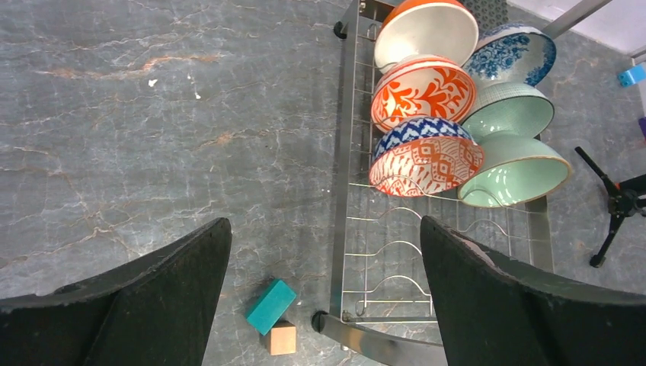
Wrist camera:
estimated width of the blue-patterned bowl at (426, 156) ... 11 centimetres
